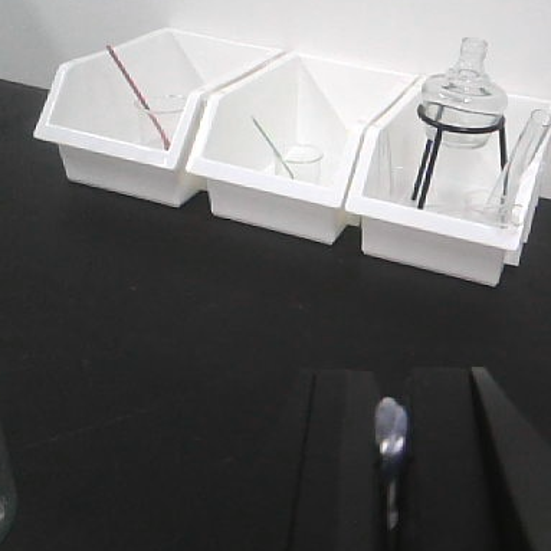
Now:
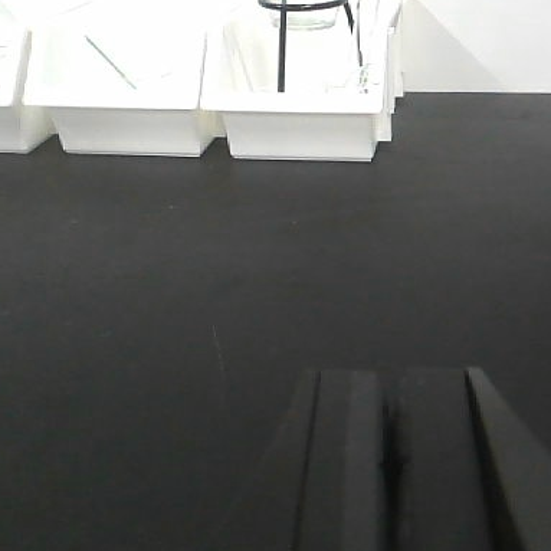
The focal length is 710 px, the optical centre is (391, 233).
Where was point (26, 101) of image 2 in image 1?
[189, 169]
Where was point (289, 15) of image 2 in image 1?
[445, 134]
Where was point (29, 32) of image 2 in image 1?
[202, 103]
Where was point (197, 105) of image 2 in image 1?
[341, 205]
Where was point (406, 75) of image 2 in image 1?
[543, 181]
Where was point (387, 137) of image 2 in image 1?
[515, 261]
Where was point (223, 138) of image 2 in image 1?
[356, 229]
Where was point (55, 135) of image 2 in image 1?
[205, 194]
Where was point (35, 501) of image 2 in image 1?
out of view
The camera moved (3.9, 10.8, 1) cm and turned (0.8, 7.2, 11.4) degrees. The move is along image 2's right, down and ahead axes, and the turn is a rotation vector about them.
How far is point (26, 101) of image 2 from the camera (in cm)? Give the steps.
In image 1: (189, 169)
Lens distortion: small
Without the rotation = (189, 169) rotated by (-0.8, -7.2, -11.4) degrees = (81, 228)
Disparity in y = 228 − 101 = 127 px
Pixels from centre = 228 − 233 = -5 px
Depth = (focal length × move down − pixels from centre × move ahead) ÷ disparity = (710 × 10.8 − (-5) × 1) ÷ 127 = (7668 − (-5)) ÷ 127 = 7673 ÷ 127 = 60.4 cm
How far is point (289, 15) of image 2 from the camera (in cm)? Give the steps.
In image 1: (445, 134)
Lens distortion: small
Without the rotation = (445, 134) rotated by (-0.8, -7.2, -11.4) degrees = (337, 144)
Disparity in y = 144 − 15 = 129 px
Pixels from centre = 144 − 233 = -89 px
Depth = (focal length × move down − pixels from centre × move ahead) ÷ disparity = (710 × 10.8 − (-89) × 1) ÷ 129 = (7668 − (-89)) ÷ 129 = 7757 ÷ 129 = 60.1 cm
